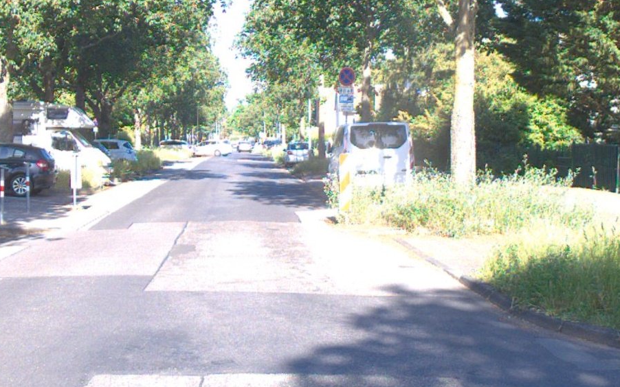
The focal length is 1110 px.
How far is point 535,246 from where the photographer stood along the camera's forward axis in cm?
1144

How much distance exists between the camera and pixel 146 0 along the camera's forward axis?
1364 inches

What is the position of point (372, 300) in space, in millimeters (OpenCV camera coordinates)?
(619, 1022, 11314)

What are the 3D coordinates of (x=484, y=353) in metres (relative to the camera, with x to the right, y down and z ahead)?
(1.30, 1.14, 8.48)

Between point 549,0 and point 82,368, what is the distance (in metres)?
22.6

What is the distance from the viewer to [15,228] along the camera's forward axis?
19466mm

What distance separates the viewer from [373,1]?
35696 mm

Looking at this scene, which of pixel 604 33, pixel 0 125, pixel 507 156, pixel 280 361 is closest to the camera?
pixel 280 361

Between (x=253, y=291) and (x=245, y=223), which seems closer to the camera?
(x=253, y=291)

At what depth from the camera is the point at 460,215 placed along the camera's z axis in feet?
62.2

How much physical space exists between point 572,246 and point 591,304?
919 mm

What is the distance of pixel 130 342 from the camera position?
28.0ft

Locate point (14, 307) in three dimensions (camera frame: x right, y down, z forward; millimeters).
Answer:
(-2784, 1025, 10356)

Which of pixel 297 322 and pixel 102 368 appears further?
pixel 297 322

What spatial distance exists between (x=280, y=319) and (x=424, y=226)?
9662 millimetres

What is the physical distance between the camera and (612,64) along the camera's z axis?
2739 cm

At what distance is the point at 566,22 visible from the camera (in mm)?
27437

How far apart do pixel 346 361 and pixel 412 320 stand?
217 centimetres

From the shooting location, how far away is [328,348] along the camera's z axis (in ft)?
27.8

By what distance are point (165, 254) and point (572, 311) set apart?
7072 mm

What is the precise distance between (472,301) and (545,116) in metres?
35.8

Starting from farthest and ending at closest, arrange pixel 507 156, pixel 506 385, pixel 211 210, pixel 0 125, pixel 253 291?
pixel 507 156
pixel 0 125
pixel 211 210
pixel 253 291
pixel 506 385

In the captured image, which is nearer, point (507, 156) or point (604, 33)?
point (604, 33)
